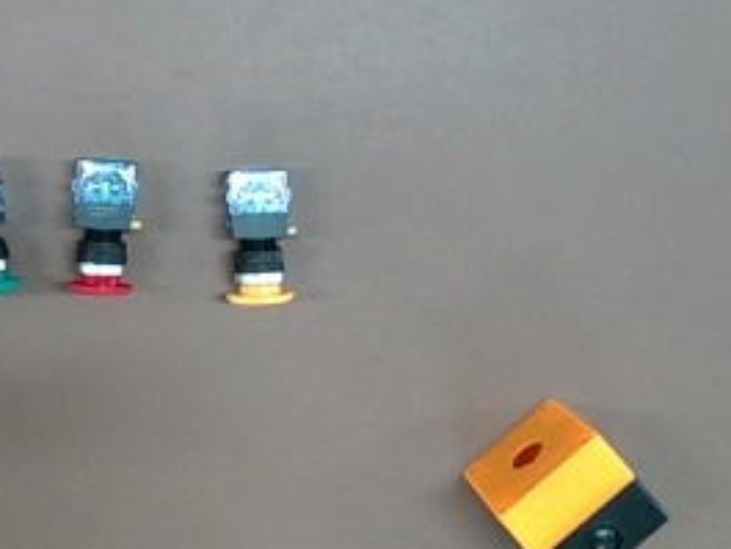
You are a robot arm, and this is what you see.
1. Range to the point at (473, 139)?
Roughly 64.6 cm.
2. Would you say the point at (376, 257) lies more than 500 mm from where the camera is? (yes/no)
yes
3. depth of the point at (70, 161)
The camera is 60.8 cm from the point at (70, 161).
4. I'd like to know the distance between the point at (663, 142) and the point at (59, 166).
Around 35.8 cm, point to point.
